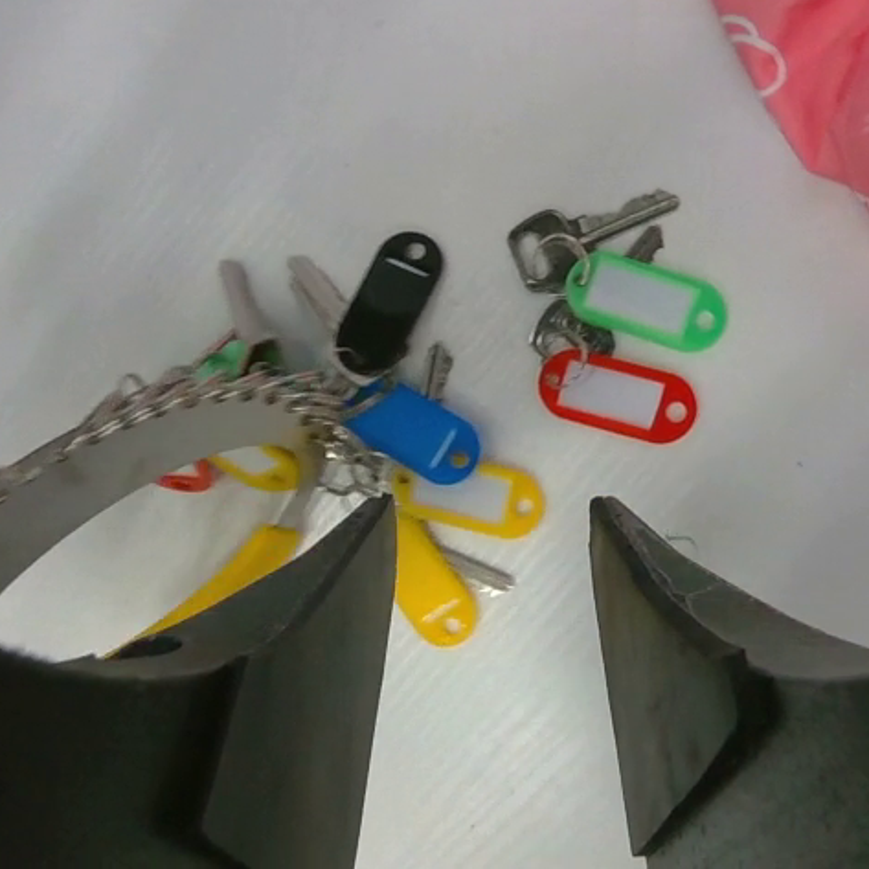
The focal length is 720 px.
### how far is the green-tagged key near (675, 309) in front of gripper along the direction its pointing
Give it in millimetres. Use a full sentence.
Along the gripper's pointing direction, the green-tagged key near (675, 309) lies ahead of the fingertips by 82 mm.

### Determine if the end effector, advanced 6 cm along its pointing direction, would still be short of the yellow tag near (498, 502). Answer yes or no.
no

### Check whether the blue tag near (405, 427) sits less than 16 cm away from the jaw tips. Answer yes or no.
yes

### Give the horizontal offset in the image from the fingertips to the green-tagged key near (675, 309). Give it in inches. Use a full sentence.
Relative to the jaws, the side-to-side position of the green-tagged key near (675, 309) is 2.1 in to the right.

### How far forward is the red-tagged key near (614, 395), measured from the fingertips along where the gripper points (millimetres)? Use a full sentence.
Measured along the approach axis, the fingertips are short of the red-tagged key near (614, 395) by 66 mm.

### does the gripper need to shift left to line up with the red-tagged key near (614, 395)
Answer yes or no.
no

